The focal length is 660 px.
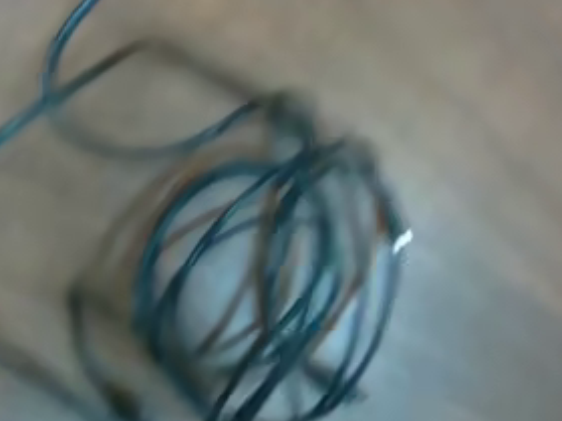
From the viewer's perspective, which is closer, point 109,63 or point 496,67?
point 109,63

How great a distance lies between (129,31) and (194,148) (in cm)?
5.2

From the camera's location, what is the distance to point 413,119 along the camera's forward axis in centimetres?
32.8

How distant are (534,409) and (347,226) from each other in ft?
0.78

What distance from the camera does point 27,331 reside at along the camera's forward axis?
24.9cm

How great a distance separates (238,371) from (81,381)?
7.6 cm

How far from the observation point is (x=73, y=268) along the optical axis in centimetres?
25.3

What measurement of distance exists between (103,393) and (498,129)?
0.808 ft

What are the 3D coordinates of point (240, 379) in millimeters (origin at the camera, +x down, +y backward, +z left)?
(82, -312, 20)

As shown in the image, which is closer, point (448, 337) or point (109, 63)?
point (109, 63)

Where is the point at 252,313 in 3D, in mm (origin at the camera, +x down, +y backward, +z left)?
(48, -306, 14)

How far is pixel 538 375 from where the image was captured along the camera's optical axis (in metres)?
0.45

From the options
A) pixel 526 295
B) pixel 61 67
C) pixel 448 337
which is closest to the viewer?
pixel 61 67

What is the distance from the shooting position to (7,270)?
0.787 feet

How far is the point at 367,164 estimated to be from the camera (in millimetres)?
320

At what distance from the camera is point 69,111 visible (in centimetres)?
23.9

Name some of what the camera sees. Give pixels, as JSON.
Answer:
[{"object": "cables", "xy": [258, 272]}]

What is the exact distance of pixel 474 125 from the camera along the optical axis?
352 mm
